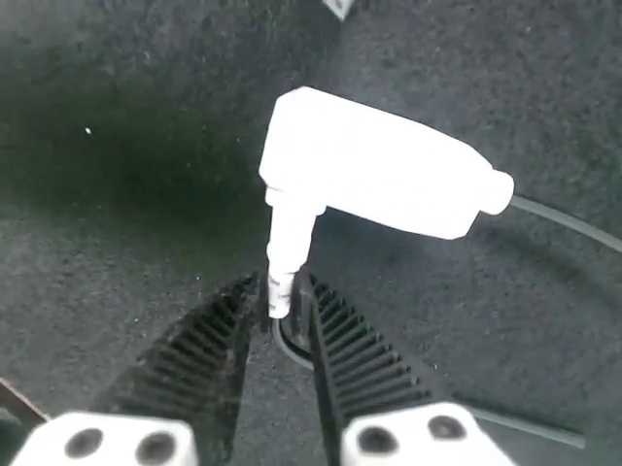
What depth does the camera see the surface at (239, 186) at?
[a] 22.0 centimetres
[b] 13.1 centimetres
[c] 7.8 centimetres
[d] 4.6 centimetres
b
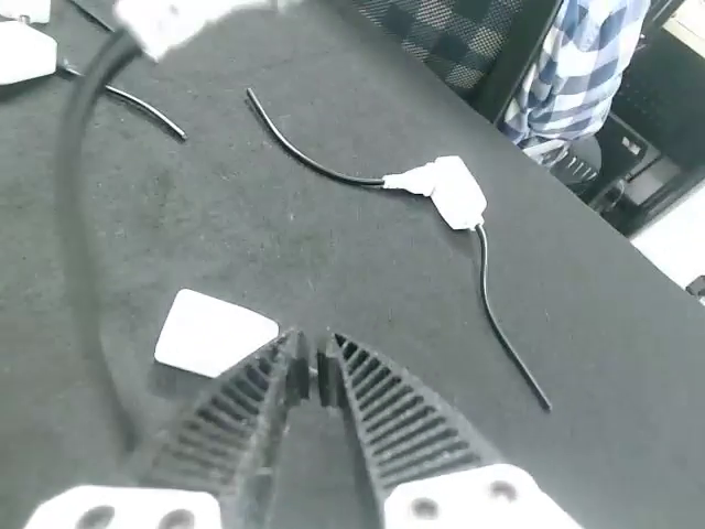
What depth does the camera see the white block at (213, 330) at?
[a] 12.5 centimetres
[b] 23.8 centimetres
b
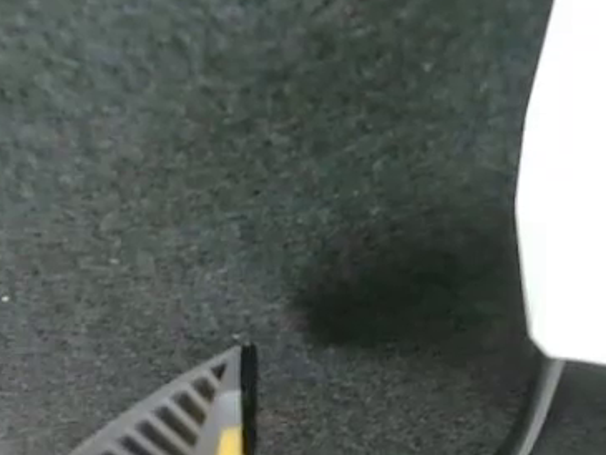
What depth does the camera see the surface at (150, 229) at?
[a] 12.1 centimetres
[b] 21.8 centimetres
a
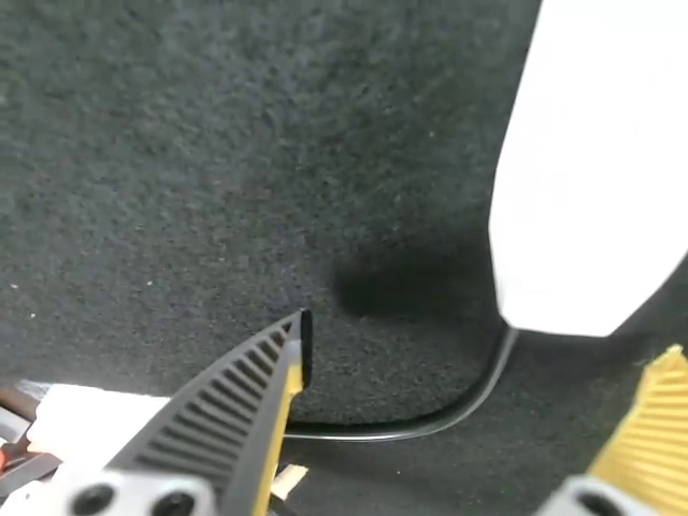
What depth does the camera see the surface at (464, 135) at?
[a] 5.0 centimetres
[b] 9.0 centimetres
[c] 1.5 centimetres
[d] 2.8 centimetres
b
